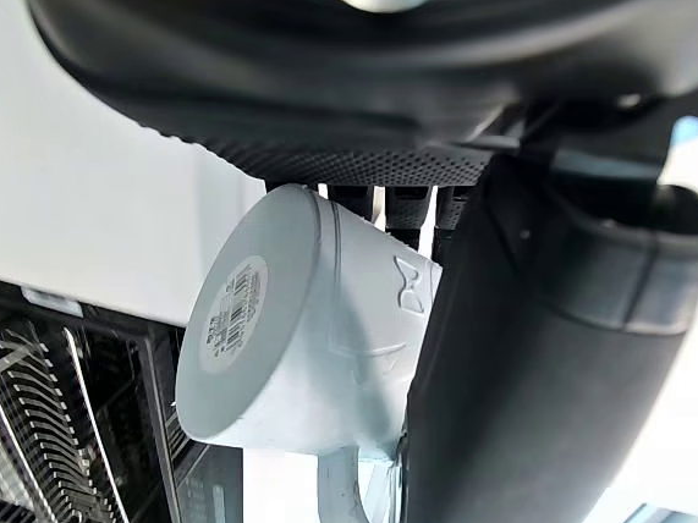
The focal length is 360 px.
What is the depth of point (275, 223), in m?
0.09
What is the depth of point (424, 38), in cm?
3.9
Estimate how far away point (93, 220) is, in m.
0.28
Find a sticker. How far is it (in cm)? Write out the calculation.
Location: (236, 308)
Endpoints: (213, 372), (256, 257)
Apparent span = sqrt((256 - 213)^2 + (372 - 257)^2) = 123 px
True span ≈ 3.1 cm
Distance = focal length * true span / apparent span = 360 * 3.1 / 123 = 9.1 cm
